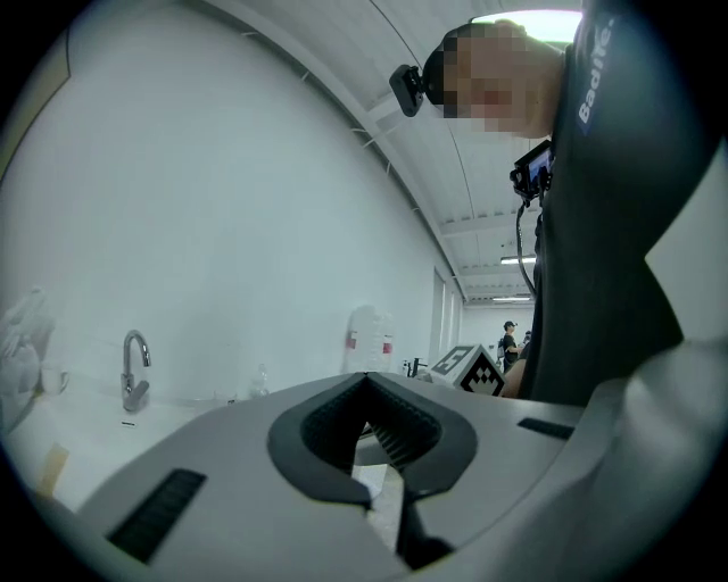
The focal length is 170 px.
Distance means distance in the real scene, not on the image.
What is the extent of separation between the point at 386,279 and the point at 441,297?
210.3 centimetres

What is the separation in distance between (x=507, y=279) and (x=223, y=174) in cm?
477.3

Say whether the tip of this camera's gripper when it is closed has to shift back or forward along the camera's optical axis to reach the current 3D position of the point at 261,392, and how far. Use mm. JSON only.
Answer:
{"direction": "forward", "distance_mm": 271}

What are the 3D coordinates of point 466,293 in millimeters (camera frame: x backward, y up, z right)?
(-3858, -78, 2531)

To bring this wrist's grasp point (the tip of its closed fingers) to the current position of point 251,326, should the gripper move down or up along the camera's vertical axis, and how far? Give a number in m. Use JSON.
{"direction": "down", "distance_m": 0.091}

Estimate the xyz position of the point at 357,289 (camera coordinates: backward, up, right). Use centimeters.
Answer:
(-113.2, 0.9, -4.2)

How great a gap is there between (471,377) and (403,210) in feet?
6.42

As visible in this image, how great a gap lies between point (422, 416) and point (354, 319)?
97.5 cm

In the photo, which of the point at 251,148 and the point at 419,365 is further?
the point at 419,365

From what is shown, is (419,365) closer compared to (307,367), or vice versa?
(307,367)

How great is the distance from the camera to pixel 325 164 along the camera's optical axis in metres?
0.94

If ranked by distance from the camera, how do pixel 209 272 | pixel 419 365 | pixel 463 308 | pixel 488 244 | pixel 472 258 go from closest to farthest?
pixel 209 272 → pixel 419 365 → pixel 488 244 → pixel 472 258 → pixel 463 308

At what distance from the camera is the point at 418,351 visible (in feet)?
6.27

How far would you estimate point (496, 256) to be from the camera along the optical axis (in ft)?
9.33

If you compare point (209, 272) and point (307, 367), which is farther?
point (307, 367)

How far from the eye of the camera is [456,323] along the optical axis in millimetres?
3646

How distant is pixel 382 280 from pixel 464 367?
1234 millimetres

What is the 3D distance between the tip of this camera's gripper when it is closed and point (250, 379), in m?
0.73

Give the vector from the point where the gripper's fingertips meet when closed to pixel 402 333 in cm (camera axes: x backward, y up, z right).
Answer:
(-149.5, -36.2, 35.8)

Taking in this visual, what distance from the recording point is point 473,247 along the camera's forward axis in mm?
2764

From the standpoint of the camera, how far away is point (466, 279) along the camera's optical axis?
3666 mm

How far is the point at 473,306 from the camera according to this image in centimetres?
397.6

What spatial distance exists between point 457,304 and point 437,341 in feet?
4.90

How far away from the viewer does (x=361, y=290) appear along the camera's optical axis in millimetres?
1156

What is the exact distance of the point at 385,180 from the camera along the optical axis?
1.53 metres

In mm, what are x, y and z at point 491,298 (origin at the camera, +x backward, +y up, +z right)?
(-3745, -195, 3223)

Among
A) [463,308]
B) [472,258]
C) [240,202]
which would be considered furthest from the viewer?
[463,308]
